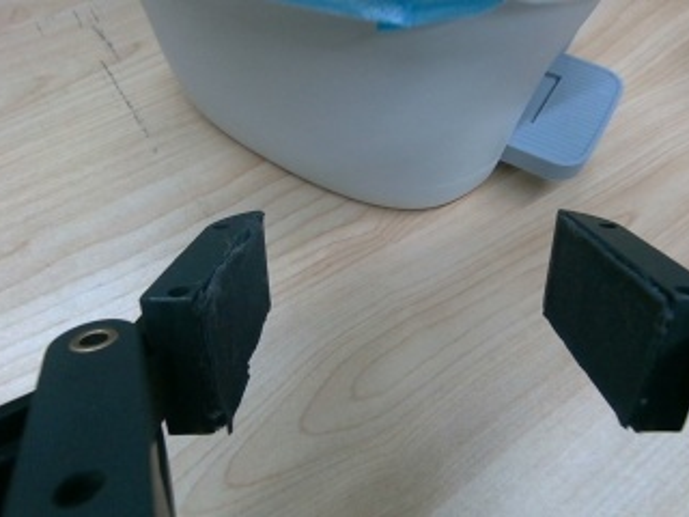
<question>For this image, determine the depth of pixel 642,362.</question>
<answer>around 2.8 inches</answer>
<question>Roughly how much farther back than pixel 72,390 is pixel 143,128?</question>
<answer>around 6.8 inches</answer>
<question>Which one is less deep in the scene, pixel 160,360 or pixel 455,192?</question>
<answer>pixel 160,360</answer>
<question>Determine whether pixel 420,490 is positioned farther from the camera than pixel 397,341.</question>
<answer>no</answer>
<question>Can you estimate how far pixel 420,490 is from pixel 642,362?</question>
<answer>around 4.3 inches</answer>
